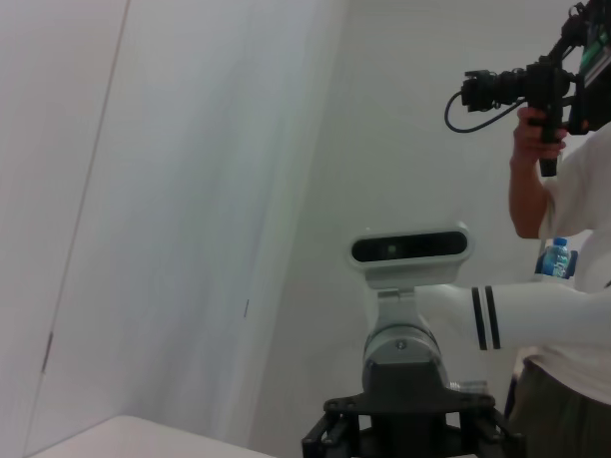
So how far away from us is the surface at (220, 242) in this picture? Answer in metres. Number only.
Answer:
1.08
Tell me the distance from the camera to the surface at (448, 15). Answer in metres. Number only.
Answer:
1.66
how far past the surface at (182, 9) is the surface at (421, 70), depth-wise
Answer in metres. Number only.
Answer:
0.88
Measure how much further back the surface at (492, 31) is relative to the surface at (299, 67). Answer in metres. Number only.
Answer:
0.32
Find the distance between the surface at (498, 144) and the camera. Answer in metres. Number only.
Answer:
1.61
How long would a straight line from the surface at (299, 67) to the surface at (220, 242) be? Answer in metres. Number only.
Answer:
0.47
